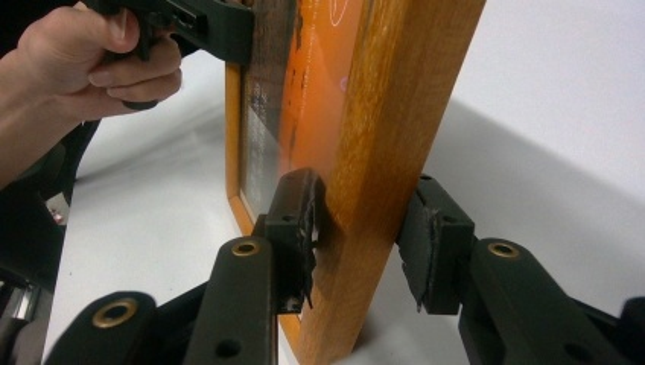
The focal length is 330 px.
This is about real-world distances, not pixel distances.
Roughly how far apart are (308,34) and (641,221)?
0.513 ft

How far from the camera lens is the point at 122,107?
0.230 metres

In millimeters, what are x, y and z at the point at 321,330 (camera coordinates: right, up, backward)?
(0, -46, -102)

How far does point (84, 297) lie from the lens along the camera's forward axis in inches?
8.42

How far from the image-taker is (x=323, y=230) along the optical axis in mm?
89

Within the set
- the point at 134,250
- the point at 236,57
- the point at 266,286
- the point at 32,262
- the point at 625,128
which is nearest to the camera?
the point at 266,286

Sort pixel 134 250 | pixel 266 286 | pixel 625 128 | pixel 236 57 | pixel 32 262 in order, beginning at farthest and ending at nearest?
pixel 32 262, pixel 134 250, pixel 625 128, pixel 236 57, pixel 266 286

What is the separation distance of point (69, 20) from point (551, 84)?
0.280 meters

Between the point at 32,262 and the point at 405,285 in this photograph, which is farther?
the point at 32,262

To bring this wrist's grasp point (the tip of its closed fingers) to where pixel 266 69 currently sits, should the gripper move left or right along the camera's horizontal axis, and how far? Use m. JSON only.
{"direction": "left", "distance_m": 0.031}

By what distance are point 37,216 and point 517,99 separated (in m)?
0.499

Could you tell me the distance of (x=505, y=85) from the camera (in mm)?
220

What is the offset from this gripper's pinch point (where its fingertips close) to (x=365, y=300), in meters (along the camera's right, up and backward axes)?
(0.004, -0.029, 0.014)

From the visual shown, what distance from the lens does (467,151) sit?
193 mm

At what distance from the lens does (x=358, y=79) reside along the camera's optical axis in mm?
66

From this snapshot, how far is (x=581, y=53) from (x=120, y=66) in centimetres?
29.5

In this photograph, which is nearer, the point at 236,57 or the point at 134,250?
the point at 236,57

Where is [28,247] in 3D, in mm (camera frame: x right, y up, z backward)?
(-346, -77, -387)

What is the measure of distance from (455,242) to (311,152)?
4.3cm

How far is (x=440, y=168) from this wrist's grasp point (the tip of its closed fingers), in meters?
0.100

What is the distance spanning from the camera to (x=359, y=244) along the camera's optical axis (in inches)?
3.30

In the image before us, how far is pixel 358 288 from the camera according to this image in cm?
9.4

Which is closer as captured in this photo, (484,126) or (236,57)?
(236,57)

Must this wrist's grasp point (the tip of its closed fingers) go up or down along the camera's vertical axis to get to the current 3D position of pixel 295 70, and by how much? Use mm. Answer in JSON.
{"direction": "up", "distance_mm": 39}

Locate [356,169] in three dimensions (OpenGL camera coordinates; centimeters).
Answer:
(0.8, 0.3, -7.3)

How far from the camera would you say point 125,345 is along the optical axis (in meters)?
0.048
